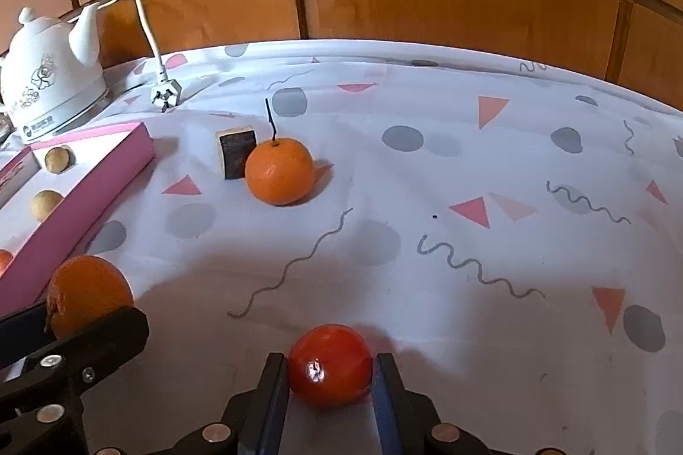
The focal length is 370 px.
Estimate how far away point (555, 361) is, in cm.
12.9
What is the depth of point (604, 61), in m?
0.291
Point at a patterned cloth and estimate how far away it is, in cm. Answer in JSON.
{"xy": [575, 262], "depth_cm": 16.6}
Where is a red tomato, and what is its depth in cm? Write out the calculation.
Pixel: (332, 361)
Edge pixels: (329, 324), (331, 406)
Apparent span = √((331 - 329)² + (406 - 324)²) = 82 px
True span ≈ 2.8 cm
Distance = focal length × true span / apparent span = 370 × 2.8 / 82 = 12.6 cm
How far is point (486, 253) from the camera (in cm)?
17.4
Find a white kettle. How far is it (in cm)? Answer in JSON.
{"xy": [48, 78], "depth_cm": 29.9}
